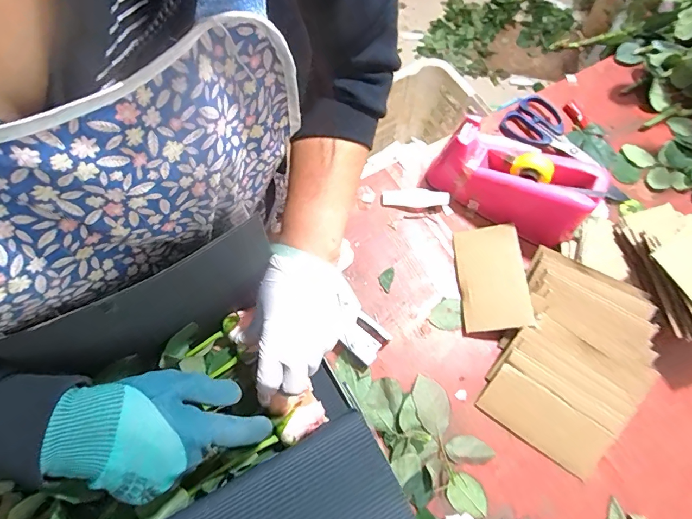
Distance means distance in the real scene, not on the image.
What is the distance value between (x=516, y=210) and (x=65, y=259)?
48.4 centimetres

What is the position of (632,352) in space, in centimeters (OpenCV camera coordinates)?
(33.4, 10.8, 48.7)

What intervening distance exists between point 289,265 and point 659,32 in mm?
1795

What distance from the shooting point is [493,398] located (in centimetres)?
49.3

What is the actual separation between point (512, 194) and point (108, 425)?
0.485 metres

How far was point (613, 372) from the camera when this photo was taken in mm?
479

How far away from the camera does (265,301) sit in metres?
0.378

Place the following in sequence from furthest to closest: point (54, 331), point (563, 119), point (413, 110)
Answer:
1. point (413, 110)
2. point (563, 119)
3. point (54, 331)

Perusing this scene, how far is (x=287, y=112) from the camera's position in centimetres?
31.5

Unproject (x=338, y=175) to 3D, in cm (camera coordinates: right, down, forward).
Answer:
(-0.7, -7.7, 38.3)

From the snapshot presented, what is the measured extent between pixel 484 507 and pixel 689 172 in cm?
55.3

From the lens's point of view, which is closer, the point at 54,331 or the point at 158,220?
the point at 158,220

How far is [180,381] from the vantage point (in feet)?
1.112

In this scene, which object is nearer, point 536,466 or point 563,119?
point 536,466

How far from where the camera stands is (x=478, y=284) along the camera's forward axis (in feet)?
1.765

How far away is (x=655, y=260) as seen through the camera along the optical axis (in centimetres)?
48.4

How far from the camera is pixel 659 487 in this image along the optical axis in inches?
18.61

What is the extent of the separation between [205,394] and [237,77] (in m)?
0.248

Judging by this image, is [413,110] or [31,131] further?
[413,110]

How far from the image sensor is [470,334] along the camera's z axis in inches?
20.58

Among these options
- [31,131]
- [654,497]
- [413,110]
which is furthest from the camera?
[413,110]

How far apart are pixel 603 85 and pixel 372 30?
1.810ft

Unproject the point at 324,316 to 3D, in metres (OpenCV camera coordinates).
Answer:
(-0.020, 0.053, 0.383)
